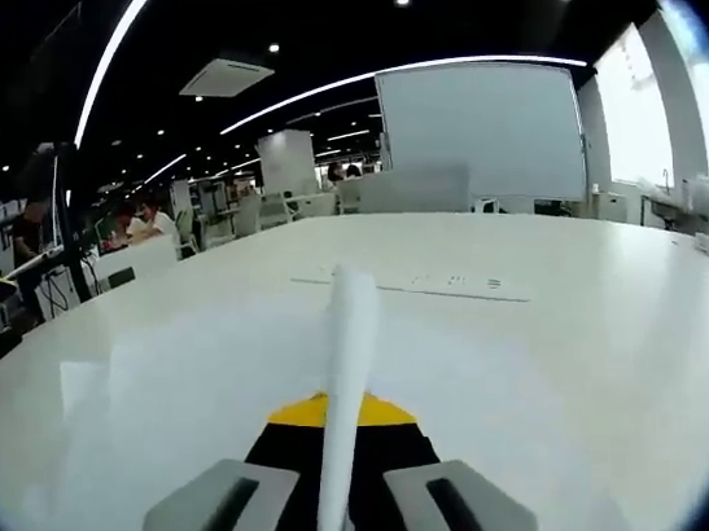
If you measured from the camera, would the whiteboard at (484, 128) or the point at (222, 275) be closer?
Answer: point at (222, 275)
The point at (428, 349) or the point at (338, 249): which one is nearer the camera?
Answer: point at (428, 349)
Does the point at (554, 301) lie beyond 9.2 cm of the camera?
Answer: Yep.
